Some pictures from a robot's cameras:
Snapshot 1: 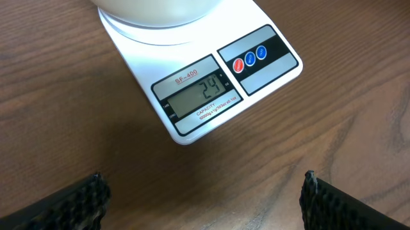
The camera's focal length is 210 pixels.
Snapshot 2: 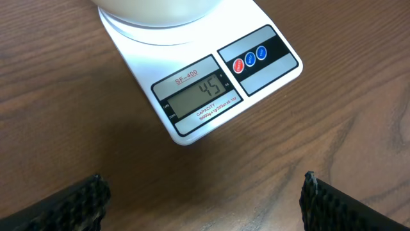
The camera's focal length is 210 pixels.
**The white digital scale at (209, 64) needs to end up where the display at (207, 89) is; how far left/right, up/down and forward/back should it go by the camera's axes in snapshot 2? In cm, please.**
0.2cm left, 2.4cm down, 0.6cm back

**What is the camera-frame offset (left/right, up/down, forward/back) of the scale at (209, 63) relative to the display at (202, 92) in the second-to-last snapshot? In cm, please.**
0.7cm right, 2.8cm up, 0.7cm forward

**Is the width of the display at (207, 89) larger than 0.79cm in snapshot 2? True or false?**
true

